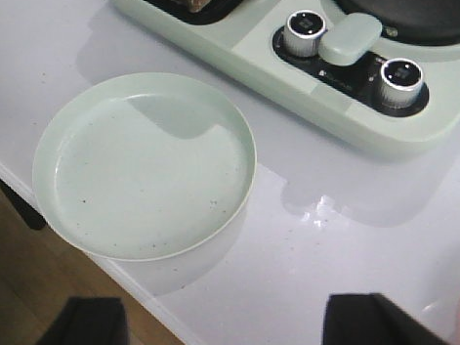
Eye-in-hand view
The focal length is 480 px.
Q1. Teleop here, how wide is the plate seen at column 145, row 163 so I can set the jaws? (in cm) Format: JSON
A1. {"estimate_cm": 18.5}

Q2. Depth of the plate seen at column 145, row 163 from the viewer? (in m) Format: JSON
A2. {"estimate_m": 0.416}

